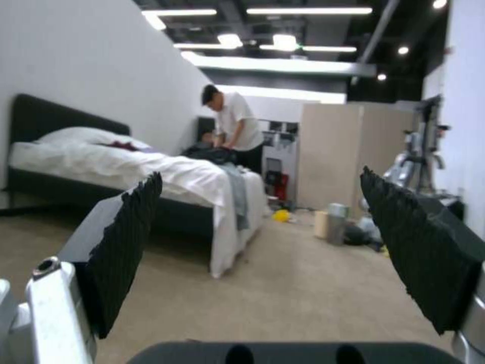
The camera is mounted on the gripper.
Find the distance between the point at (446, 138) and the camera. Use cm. 355.7
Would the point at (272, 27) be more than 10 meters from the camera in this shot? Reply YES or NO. NO
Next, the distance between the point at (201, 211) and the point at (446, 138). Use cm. 379.8
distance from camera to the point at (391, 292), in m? 1.797
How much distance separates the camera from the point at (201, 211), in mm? 1708
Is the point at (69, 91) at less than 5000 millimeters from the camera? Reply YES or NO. YES
